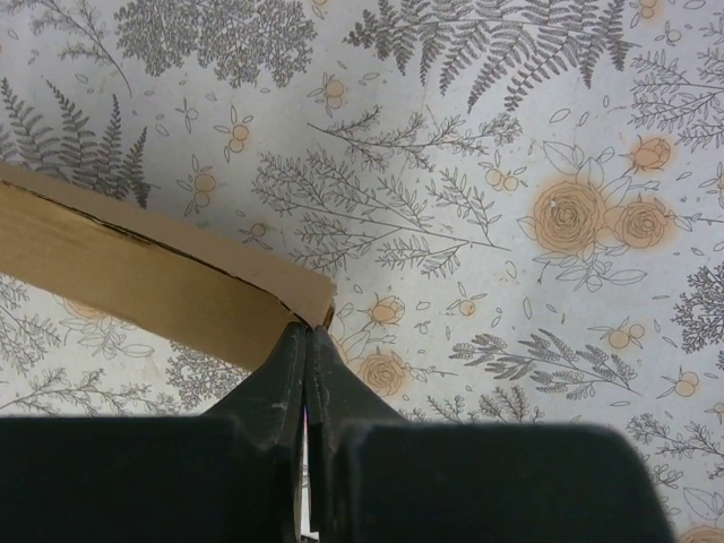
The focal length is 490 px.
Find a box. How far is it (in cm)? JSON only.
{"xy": [51, 250], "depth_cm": 16.8}
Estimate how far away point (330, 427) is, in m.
0.074
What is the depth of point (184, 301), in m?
0.164
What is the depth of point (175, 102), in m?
0.294
